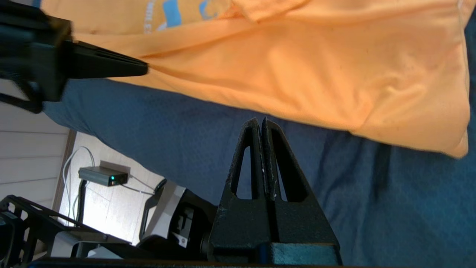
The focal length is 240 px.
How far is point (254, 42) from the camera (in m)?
0.25
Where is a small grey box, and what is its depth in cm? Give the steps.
Pixel: (103, 175)
Endpoints: (78, 169), (127, 182)
Size in pixels = √((127 − 78)² + (182 − 169)²) = 51 px
Physical size ≈ 25.3 cm
Distance from the camera = focal length × physical size ÷ size in pixels = 240 × 25.3 ÷ 51 = 119.1 cm
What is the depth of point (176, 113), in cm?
31.1
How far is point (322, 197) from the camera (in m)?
0.23
